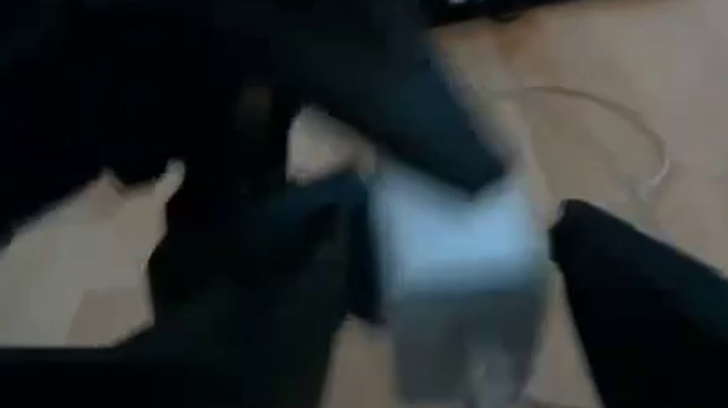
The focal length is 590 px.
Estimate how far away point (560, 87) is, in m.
0.433
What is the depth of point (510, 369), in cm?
9.8
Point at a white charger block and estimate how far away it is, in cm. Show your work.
Location: (461, 242)
Endpoints: (459, 192), (459, 399)
Apparent size = 399 − 192 = 207 px
True size ≈ 3.6 cm
Depth = focal length × true size / apparent size = 590 × 3.6 / 207 = 10.3 cm
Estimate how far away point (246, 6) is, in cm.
11.3
